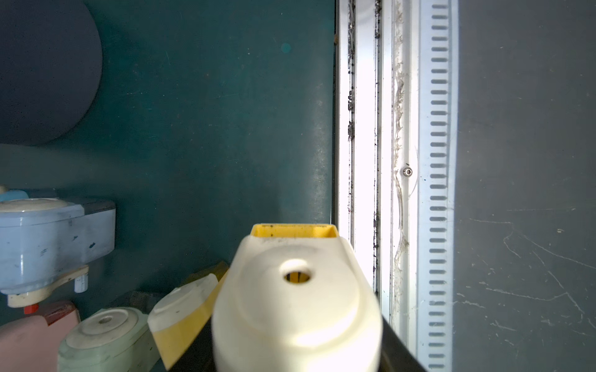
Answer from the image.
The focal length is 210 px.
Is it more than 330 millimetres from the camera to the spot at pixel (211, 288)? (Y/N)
N
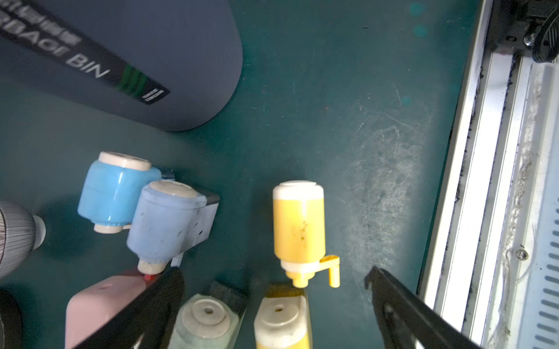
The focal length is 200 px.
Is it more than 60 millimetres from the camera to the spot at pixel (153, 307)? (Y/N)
Y
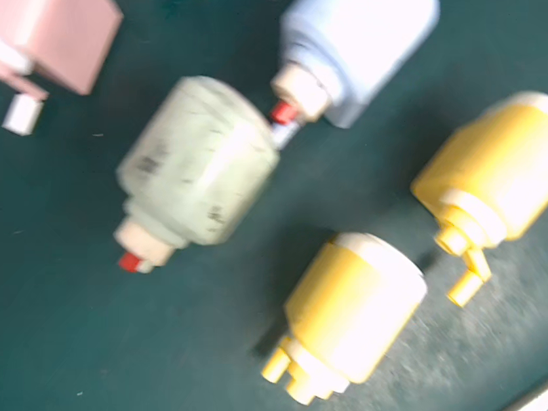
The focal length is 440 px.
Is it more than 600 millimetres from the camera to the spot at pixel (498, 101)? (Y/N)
N
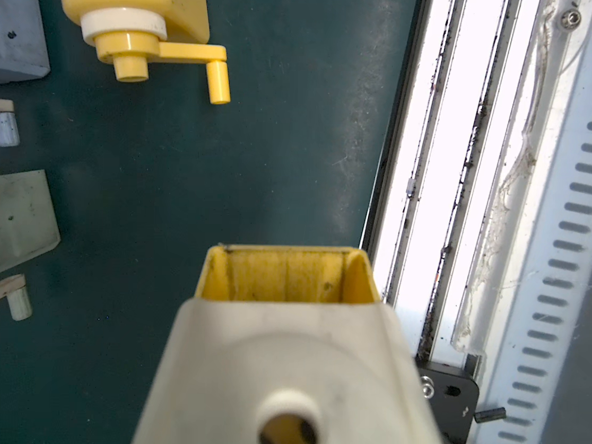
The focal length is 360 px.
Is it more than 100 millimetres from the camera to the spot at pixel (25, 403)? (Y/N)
Y
